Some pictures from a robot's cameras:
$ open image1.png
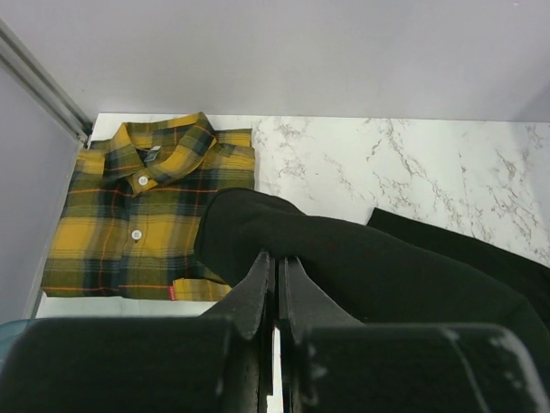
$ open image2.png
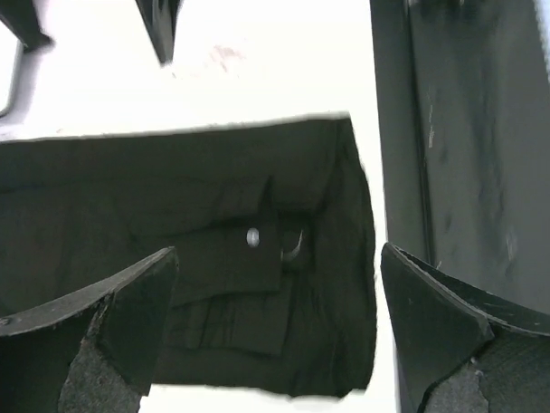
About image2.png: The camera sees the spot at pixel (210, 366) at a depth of 32.8 cm.
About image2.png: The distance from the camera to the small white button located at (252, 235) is 33.3 cm.
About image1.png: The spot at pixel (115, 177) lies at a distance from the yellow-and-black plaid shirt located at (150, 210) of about 7.2 cm.
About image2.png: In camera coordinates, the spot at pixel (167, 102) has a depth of 40.8 cm.
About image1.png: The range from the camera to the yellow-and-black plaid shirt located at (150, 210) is 47.4 cm.
